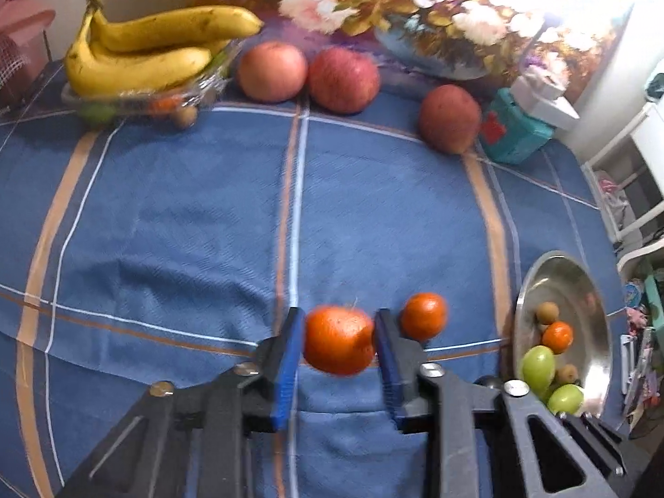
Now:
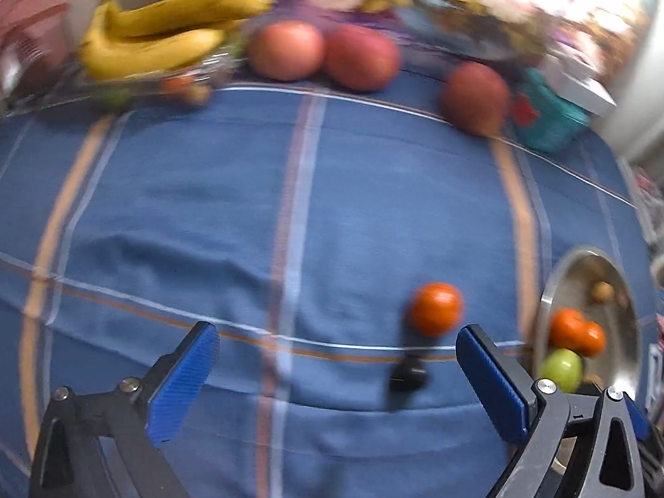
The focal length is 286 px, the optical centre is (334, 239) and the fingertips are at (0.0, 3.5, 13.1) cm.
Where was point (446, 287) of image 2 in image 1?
[431, 296]
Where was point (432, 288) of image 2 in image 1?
[420, 297]
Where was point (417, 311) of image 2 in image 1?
[408, 319]
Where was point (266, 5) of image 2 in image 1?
[256, 26]
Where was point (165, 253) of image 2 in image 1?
[166, 277]
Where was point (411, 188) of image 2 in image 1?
[394, 206]
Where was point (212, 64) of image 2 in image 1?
[202, 85]
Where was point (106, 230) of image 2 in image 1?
[102, 254]
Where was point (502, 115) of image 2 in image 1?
[474, 133]
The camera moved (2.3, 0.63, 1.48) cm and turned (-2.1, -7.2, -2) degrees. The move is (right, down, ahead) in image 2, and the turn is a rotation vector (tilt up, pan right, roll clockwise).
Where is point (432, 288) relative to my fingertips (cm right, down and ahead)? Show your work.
Match in image 1: (420, 297)
Lens distortion: small
Without the rotation = (420, 297) rotated by (2.1, 7.2, 2) degrees = (458, 292)
Parallax in x = 458 − 432 = 26 px
Pixels from centre = 458 − 334 = 124 px
Depth = (focal length × move right − pixels from centre × move ahead) ÷ parallax = (286 × 2.3 − 124 × 1.48) ÷ 26 = (657.8 − 183.52) ÷ 26 = 474.28 ÷ 26 = 18.2 cm
Right of the camera ≈ 6.6 cm
Down from the camera ≈ 3.3 cm
From the fingertips = (right, down, depth) − fingertips = (6.6, 3.3, 18.2) − (0.0, 3.5, 13.1) = (6.6, -0.2, 5.1) cm
Between the fingers? no
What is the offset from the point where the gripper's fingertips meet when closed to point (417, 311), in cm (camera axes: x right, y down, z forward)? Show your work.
Match in image 1: (408, 319)
Lens distortion: small
Without the rotation = (408, 319) rotated by (2.1, 7.2, 2) degrees = (444, 314)
Parallax in x = 444 − 417 = 27 px
Pixels from centre = 444 − 334 = 110 px
Depth = (focal length × move right − pixels from centre × move ahead) ÷ parallax = (286 × 2.3 − 110 × 1.48) ÷ 27 = (657.8 − 162.8) ÷ 27 = 495 ÷ 27 = 18.3 cm
Right of the camera ≈ 5.6 cm
Down from the camera ≈ 4.9 cm
From the fingertips = (right, down, depth) − fingertips = (5.6, 4.9, 18.3) − (0.0, 3.5, 13.1) = (5.6, 1.4, 5.2) cm
Between the fingers? no
